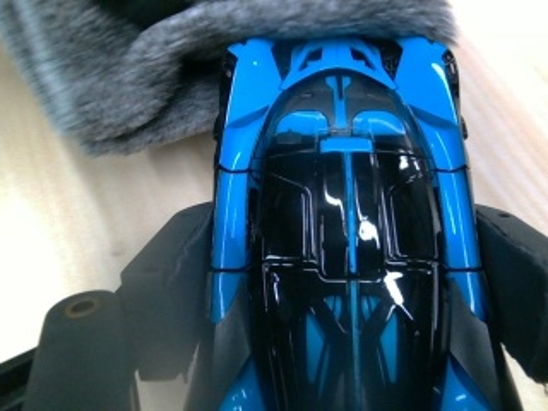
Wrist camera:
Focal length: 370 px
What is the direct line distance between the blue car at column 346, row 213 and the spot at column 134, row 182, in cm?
roughly 11 cm
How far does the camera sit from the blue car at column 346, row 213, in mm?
roughly 71 mm
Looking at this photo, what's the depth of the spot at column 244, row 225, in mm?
roughly 79 mm
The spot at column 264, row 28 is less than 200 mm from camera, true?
yes
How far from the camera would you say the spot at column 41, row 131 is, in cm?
roughly 17 cm
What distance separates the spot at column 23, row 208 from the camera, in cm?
roughly 16 cm
